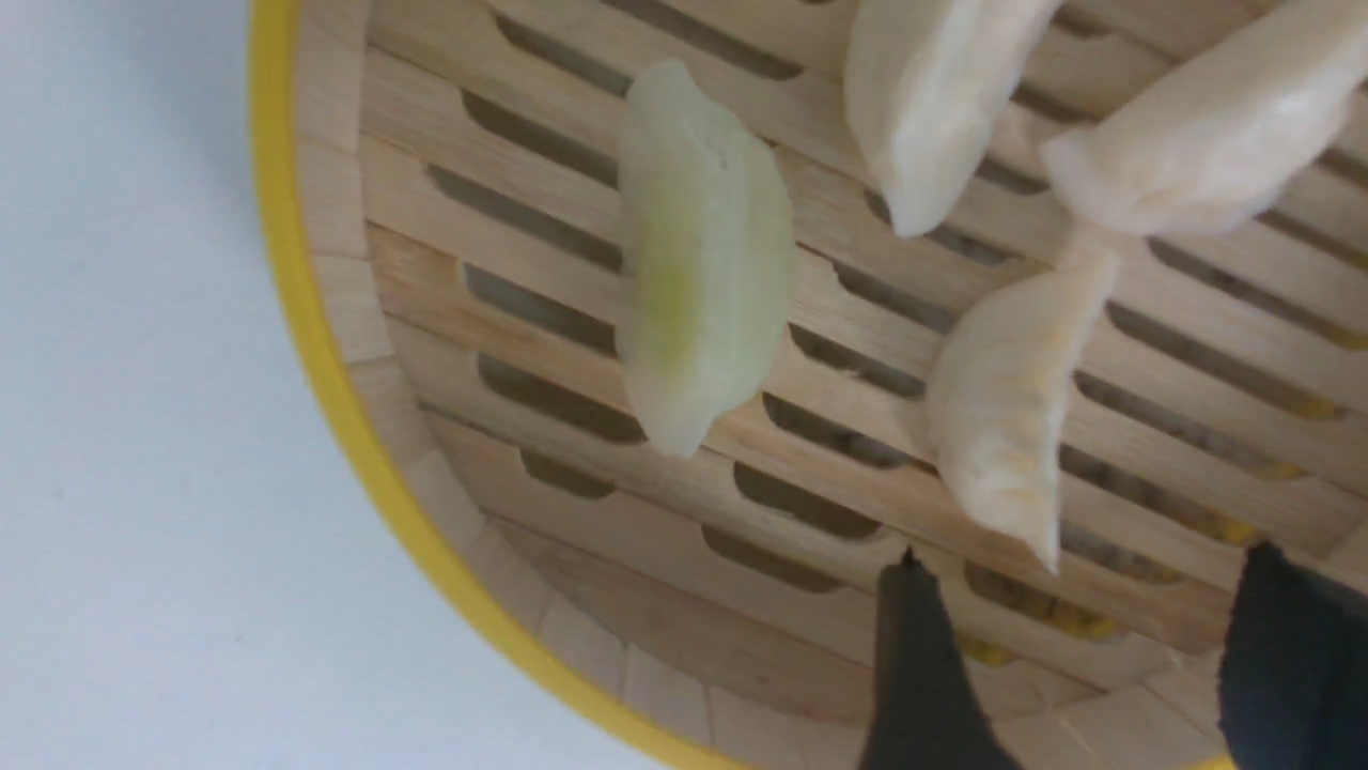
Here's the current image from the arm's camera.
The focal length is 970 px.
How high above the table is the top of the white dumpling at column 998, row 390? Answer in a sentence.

Measured up from the table, the highest point of the white dumpling at column 998, row 390 is at 0.039m.

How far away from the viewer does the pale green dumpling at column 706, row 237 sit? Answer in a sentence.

The camera sees the pale green dumpling at column 706, row 237 at a depth of 0.157m.

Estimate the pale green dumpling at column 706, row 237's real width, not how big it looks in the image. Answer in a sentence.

To fit around the pale green dumpling at column 706, row 237, the fingers should spread 0.031m.

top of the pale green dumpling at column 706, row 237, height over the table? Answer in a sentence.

The top of the pale green dumpling at column 706, row 237 is 0.050m above the table.

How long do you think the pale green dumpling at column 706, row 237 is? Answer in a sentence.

Measured end to end, the pale green dumpling at column 706, row 237 is approximately 0.056m.

